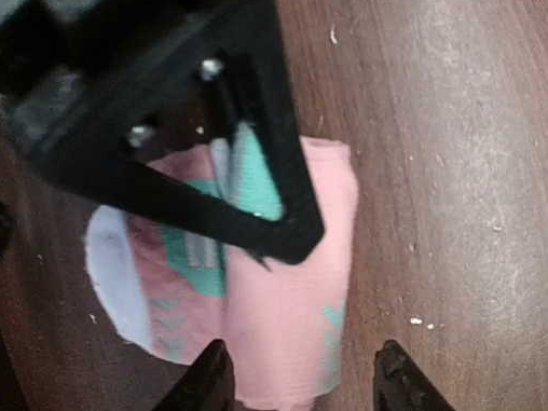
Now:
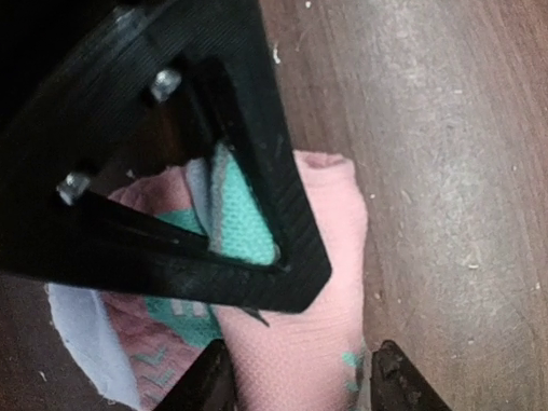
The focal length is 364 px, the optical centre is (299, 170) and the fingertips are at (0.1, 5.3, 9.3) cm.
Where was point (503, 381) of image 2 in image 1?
[522, 345]
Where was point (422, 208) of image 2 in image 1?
[453, 172]
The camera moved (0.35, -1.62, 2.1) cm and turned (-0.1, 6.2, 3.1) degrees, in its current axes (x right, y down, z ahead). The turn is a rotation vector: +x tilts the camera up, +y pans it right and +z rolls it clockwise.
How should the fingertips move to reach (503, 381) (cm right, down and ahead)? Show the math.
Same point in image 1: (522, 345)
Lens distortion: too large to triangulate
Depth by eye ≈ 12.1 cm
Right of the camera ≈ 8.7 cm
Down from the camera ≈ 9.0 cm
From the fingertips = (right, down, depth) - fingertips = (8.7, 9.0, 12.1) - (0.1, 5.3, 9.3) = (8.6, 3.7, 2.8) cm
Between the fingers? no
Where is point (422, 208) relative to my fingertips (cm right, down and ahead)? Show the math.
Same point in image 1: (453, 172)
Lens distortion: small
Corrected for the turn = (453, 172) rotated by (0.1, -6.2, -3.1) degrees = (408, 164)
Disparity in y = 164 - 208 = -44 px
Pixels from centre = 164 - 170 = -6 px
Depth = (focal length × move down - pixels from centre × move ahead) / disparity = (364 × (-1.62) - (-6) × 2.1) / (-44) = (-589.68 - (-12.6)) / (-44) = -577.08 / (-44) = 13.1 cm
Right of the camera ≈ 4.6 cm
Down from the camera ≈ 1.4 cm
From the fingertips = (right, down, depth) - fingertips = (4.6, 1.4, 13.1) - (0.1, 5.3, 9.3) = (4.5, -3.9, 3.8) cm
Between the fingers? no
